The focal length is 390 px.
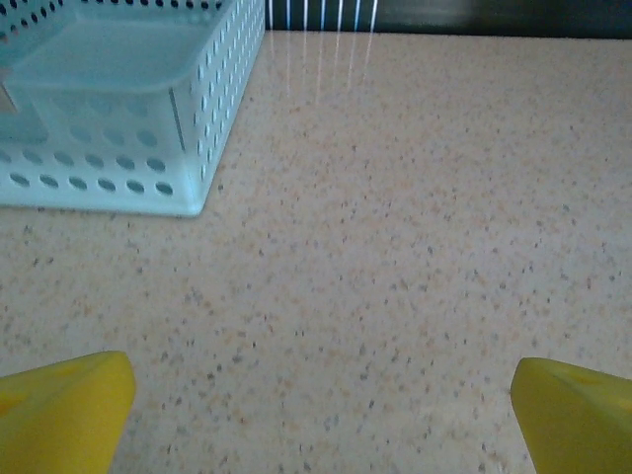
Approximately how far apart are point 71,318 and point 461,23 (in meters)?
0.462

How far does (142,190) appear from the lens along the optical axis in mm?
197

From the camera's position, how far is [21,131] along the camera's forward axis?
6.55 inches

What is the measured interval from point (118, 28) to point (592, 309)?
0.450 metres

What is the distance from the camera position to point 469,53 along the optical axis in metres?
0.381

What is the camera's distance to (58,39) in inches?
13.84

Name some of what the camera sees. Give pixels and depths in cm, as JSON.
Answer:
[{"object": "basket", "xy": [109, 109], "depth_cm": 15.5}]

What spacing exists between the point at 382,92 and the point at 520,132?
11.2 cm

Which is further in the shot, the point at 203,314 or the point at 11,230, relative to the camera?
the point at 11,230

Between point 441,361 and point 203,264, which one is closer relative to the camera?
point 441,361

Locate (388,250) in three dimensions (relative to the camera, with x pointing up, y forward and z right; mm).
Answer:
(-7, 204, 39)

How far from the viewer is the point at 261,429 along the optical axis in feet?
0.470

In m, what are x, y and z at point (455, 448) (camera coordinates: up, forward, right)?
(-0.079, 0.141, 0.052)

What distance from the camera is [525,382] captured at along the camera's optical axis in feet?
0.289

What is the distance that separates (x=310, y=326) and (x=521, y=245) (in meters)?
0.128

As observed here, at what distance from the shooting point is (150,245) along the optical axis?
0.199 meters

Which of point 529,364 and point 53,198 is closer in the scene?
point 529,364

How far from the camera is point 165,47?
350 mm
